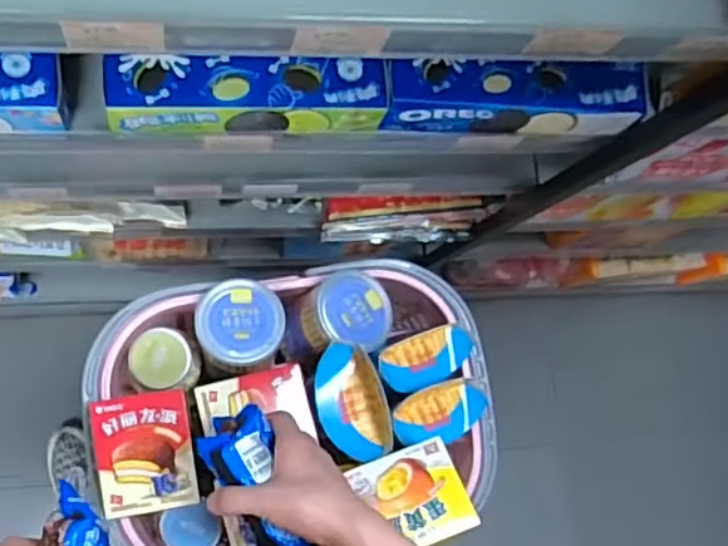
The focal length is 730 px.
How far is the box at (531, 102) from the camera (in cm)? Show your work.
Edge pixels: (388, 95), (649, 100)
Physical span ≈ 21.0 cm
Span in pixels = √((649 − 388)² + (100 − 95)²) = 261 px
Distance from the camera = focal length × physical span / span in pixels = 730 × 21.0 / 261 = 58.7 cm
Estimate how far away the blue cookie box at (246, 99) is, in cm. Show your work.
Edge pixels: (103, 93), (389, 95)
Physical span ≈ 21.9 cm
Span in pixels = √((389 − 103)² + (95 − 93)²) = 286 px
Distance from the camera = focal length × physical span / span in pixels = 730 × 21.9 / 286 = 55.9 cm
